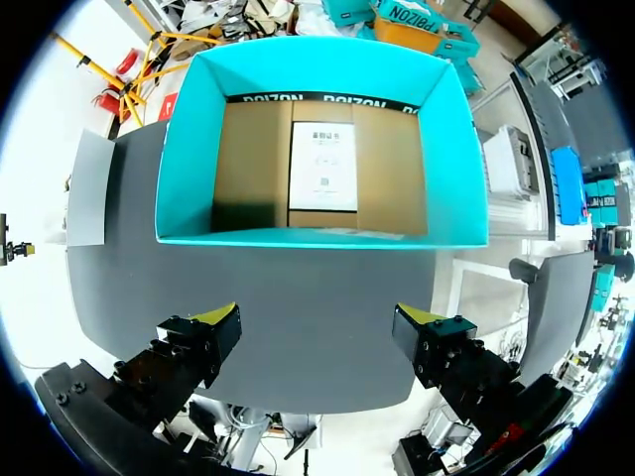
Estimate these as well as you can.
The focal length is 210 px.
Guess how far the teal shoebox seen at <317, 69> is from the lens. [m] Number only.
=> 0.259
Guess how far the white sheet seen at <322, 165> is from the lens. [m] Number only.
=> 0.348
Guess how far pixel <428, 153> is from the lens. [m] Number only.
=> 0.329
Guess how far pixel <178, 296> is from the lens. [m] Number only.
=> 0.347
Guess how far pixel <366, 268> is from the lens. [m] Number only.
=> 0.352
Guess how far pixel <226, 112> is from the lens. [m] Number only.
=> 0.337
